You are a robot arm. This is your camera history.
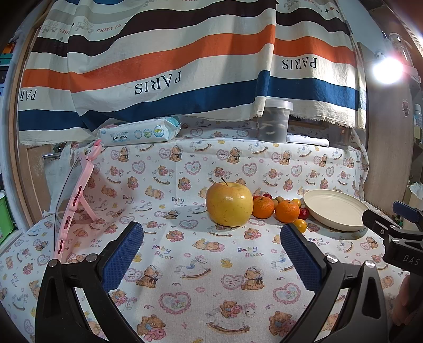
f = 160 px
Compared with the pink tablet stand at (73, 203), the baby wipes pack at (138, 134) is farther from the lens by 16.3 centimeters.
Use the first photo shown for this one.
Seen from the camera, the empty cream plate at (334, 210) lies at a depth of 30.7 centimeters.
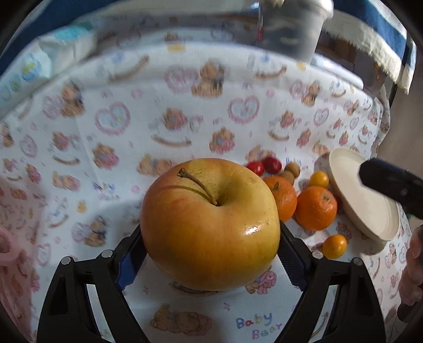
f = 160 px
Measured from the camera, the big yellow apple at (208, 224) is 6.9 centimeters away.
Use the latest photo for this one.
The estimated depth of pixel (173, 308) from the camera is 9.8 centimeters.
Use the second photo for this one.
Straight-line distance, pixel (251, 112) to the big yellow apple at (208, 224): 13.5 centimeters.
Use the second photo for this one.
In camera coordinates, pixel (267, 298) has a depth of 10.6 centimeters.
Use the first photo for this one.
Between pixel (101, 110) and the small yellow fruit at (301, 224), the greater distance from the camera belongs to pixel (101, 110).
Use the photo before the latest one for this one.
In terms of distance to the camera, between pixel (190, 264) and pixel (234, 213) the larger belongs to pixel (234, 213).
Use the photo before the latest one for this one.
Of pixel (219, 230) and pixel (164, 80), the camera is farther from pixel (164, 80).
